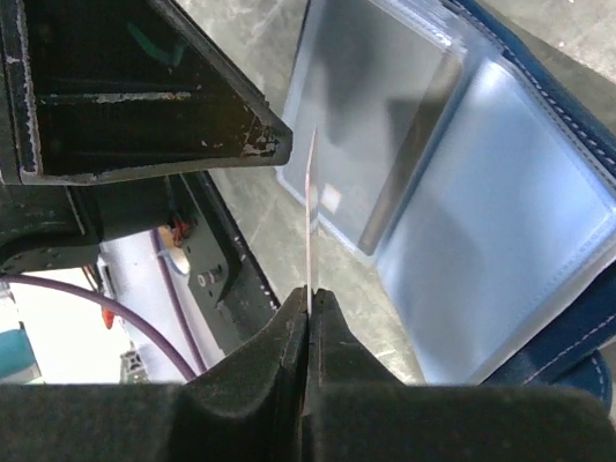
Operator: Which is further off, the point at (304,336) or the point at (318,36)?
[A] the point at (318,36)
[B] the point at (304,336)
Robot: A
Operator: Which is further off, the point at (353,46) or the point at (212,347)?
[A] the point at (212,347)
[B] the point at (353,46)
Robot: A
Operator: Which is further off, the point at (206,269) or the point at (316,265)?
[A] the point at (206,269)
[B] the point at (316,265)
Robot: A
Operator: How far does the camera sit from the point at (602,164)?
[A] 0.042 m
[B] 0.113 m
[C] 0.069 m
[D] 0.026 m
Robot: B
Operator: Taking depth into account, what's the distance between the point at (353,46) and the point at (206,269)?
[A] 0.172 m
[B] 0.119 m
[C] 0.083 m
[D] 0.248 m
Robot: D
